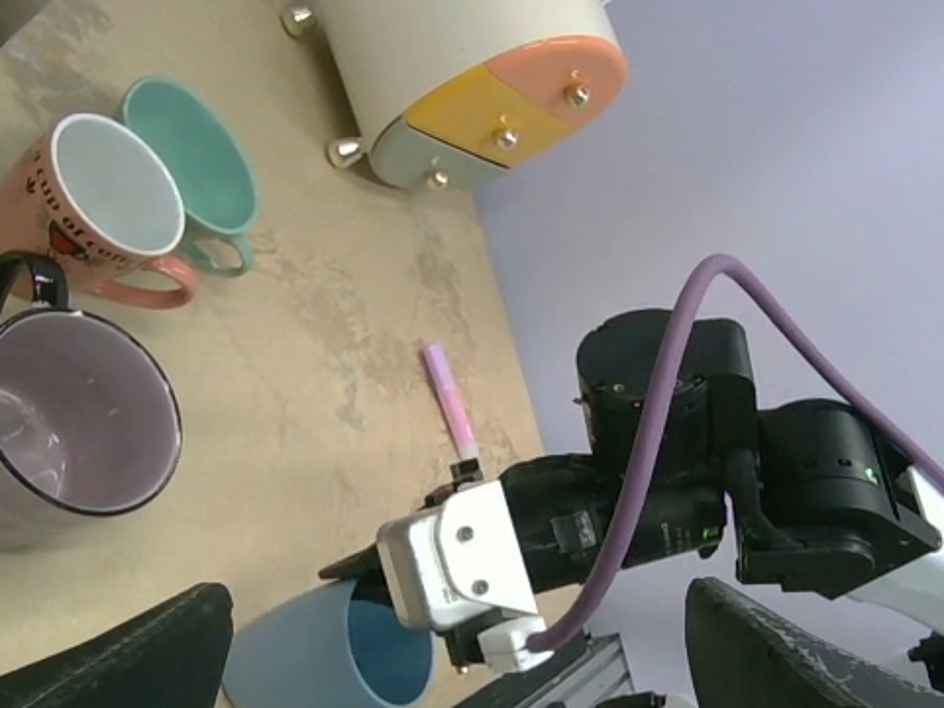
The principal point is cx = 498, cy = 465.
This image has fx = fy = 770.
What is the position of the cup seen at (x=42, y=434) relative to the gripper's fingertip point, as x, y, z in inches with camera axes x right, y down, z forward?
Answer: (-8.6, -1.6, 9.0)
